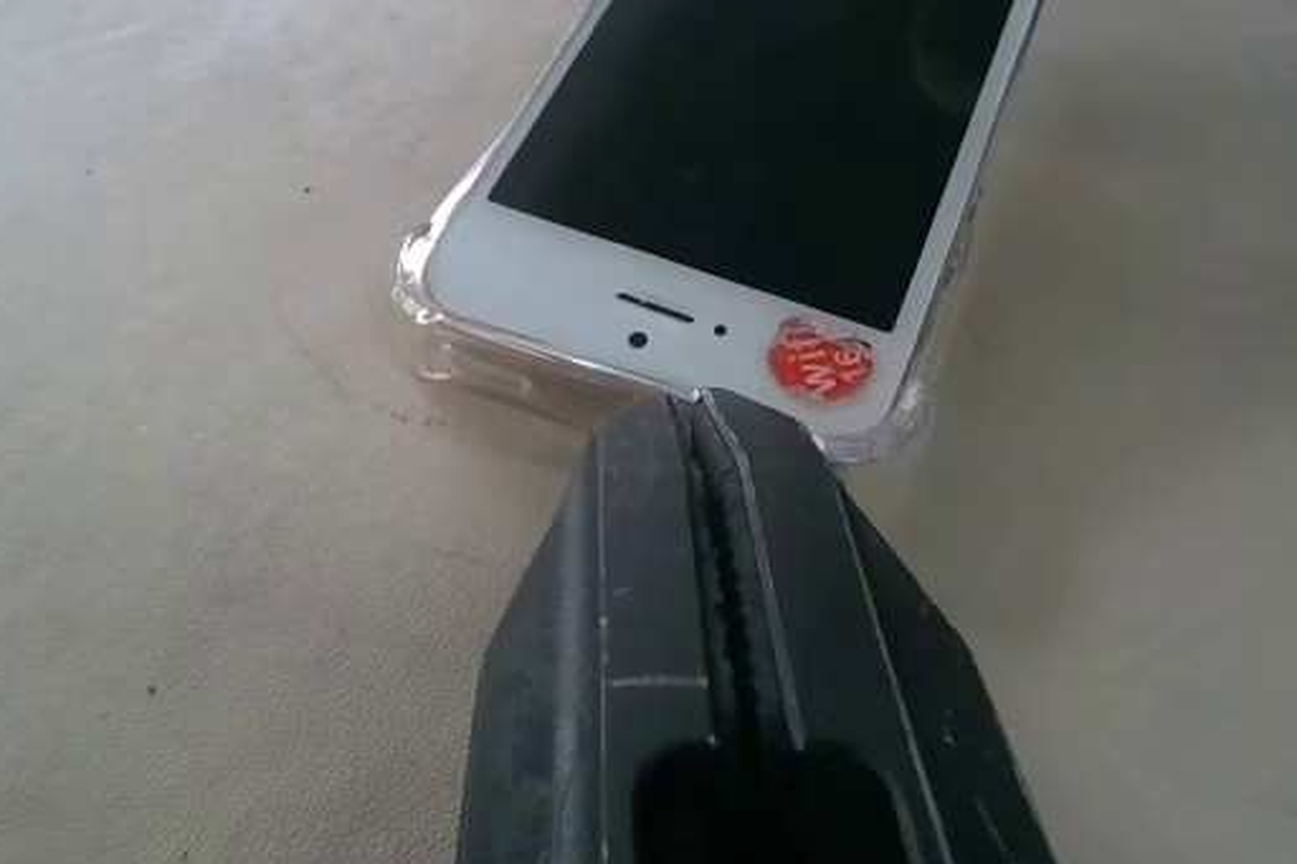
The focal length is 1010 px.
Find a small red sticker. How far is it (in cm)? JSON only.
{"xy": [819, 363], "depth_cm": 11.1}
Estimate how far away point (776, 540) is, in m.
0.068
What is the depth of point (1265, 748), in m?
0.091
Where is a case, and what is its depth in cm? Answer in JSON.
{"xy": [447, 335], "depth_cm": 11.7}
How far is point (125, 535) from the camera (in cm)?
10.3
